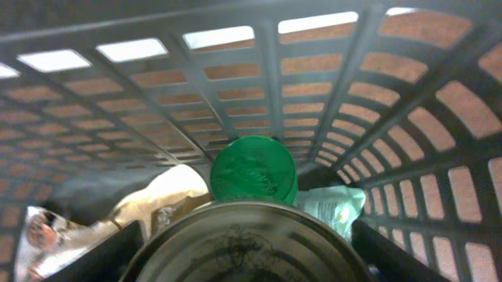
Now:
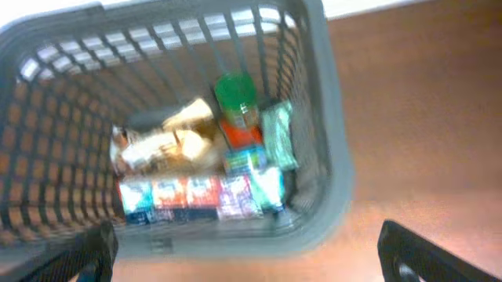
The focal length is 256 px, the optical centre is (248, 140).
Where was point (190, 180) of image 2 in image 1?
out of view
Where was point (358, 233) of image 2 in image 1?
out of view
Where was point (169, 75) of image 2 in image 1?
[114, 139]
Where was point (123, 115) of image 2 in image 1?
[48, 186]
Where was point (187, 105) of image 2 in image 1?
[163, 174]
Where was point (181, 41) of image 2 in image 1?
[120, 91]
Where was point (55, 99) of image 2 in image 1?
out of view
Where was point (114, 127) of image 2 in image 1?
[30, 209]
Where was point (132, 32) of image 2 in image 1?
out of view
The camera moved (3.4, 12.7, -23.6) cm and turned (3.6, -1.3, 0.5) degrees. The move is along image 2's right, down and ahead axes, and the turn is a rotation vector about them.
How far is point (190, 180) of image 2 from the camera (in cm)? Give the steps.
Same point in image 1: out of view, so can't triangulate
Depth by eye ≈ 41.3 cm
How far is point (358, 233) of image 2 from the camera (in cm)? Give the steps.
Same point in image 1: out of view, so can't triangulate
Depth by eye ≈ 44.6 cm
